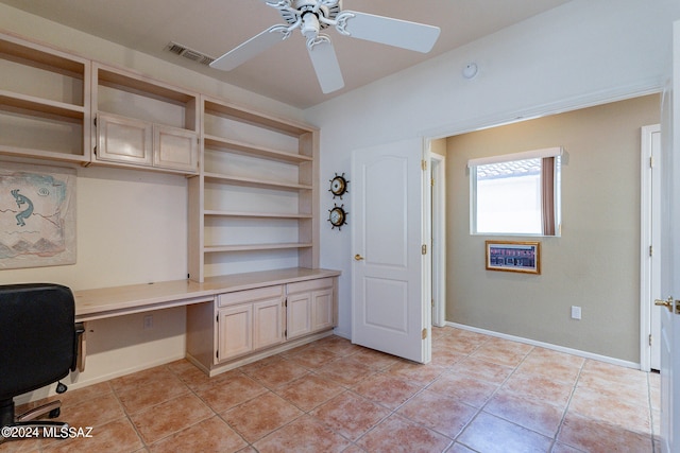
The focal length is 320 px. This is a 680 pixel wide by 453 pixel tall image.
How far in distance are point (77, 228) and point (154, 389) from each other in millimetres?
1407

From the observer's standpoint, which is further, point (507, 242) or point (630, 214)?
point (507, 242)

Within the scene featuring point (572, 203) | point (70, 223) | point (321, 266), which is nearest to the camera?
point (70, 223)

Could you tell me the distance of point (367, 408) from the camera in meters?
2.25

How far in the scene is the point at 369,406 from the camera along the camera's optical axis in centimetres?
228

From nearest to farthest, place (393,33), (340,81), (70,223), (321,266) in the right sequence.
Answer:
(393,33) → (340,81) → (70,223) → (321,266)

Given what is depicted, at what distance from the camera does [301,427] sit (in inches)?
80.4

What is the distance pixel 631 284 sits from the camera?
2.90 metres

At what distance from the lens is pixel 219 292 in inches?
105

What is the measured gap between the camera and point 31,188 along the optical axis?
2.32 meters

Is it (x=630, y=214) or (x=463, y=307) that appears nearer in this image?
(x=630, y=214)

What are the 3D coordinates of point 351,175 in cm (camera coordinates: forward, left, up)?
(354, -12, 57)

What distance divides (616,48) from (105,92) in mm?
3730

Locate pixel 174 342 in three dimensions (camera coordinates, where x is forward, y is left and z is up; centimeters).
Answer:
(305, 158, -111)

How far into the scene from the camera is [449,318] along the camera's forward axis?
416 centimetres

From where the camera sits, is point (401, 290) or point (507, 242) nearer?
point (401, 290)

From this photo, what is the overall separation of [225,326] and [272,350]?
2.21 feet

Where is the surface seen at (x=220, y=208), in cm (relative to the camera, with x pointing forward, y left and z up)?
(337, 126, 19)

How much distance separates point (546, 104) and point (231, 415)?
3091 millimetres

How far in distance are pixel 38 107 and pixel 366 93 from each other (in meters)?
2.77

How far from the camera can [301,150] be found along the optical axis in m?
4.06

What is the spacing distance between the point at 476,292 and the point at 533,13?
2857 mm

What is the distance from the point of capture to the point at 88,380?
8.39 feet
